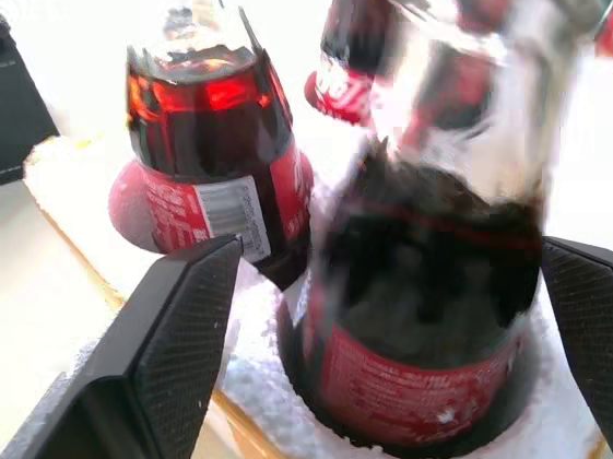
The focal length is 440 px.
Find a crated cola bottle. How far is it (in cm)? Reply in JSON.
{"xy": [226, 171], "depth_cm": 12.2}
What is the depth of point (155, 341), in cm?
6.1
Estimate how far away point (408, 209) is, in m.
0.077
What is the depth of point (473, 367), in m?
0.087
